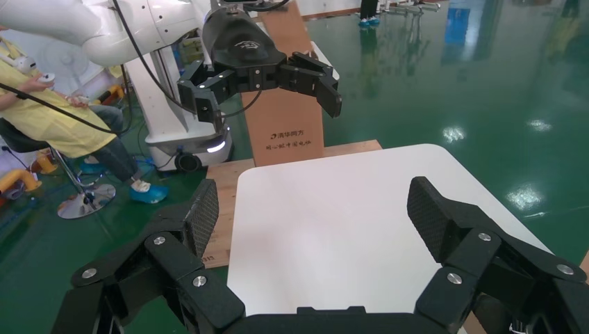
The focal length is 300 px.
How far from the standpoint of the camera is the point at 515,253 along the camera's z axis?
94 mm

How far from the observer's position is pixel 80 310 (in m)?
0.074
